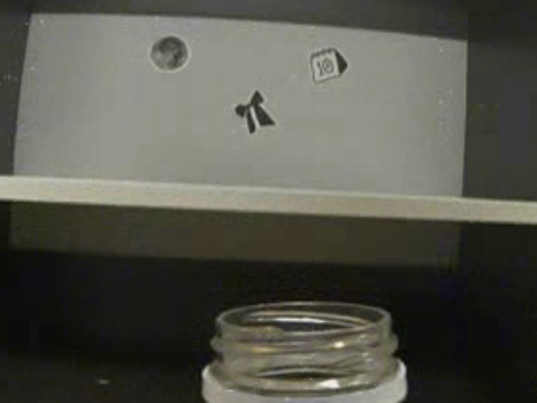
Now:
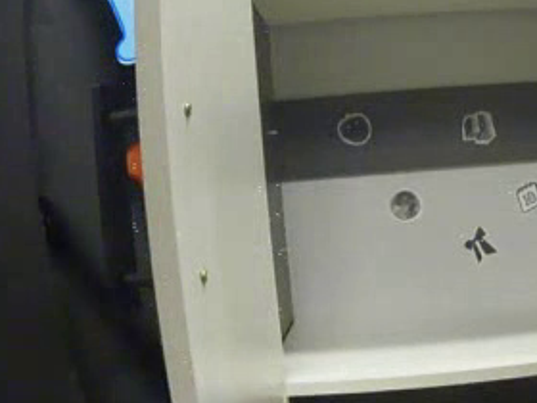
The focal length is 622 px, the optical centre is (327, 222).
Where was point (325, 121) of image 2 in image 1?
out of view
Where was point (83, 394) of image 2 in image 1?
out of view
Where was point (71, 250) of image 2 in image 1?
out of view
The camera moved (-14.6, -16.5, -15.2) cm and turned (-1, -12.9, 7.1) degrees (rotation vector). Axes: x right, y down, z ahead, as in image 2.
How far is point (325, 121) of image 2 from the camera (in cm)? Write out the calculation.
Match in image 1: out of view, so can't triangulate
Depth ~ 76.3 cm
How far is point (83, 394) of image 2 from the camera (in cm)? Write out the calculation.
Match in image 1: out of view, so can't triangulate
Depth ~ 114.0 cm
